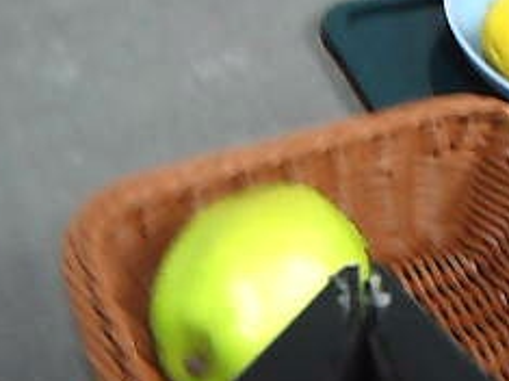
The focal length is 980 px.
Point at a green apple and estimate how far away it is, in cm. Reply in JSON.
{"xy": [263, 250], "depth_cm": 31.3}
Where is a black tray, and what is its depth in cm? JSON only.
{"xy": [393, 46], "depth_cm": 53.0}
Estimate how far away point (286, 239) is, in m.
0.318
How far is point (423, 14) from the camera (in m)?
0.556
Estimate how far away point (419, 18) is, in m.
0.552
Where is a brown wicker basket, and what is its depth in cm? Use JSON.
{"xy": [460, 187], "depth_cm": 41.8}
